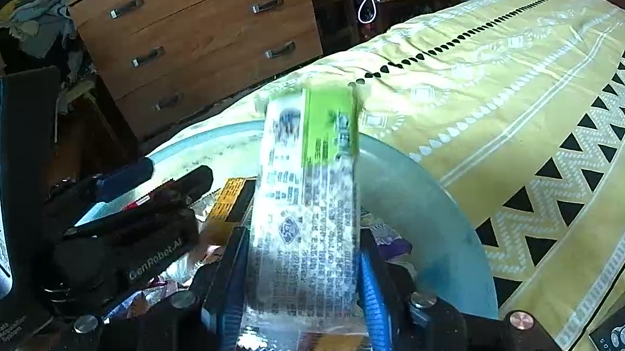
how wide is the green label at pixel (330, 108), more than 5 cm? True or false? false
For this photo, is the green label at pixel (330, 108) or the bedspread at pixel (574, 131) closer to the camera? Reply in plain English. Measured from the camera, the closer of the green label at pixel (330, 108) and the bedspread at pixel (574, 131) is the green label.
